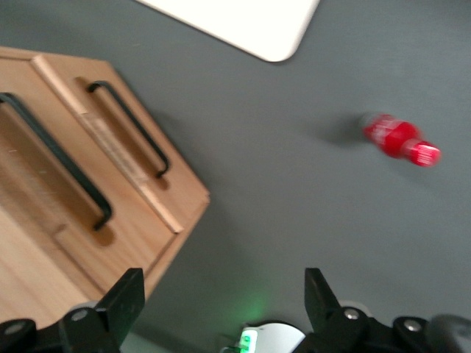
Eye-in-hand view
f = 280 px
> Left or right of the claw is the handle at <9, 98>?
It's left for the handle at <9, 98>.
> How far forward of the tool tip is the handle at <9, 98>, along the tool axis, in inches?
Something like 5 inches.
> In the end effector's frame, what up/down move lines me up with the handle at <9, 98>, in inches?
Move the gripper 4 inches up.
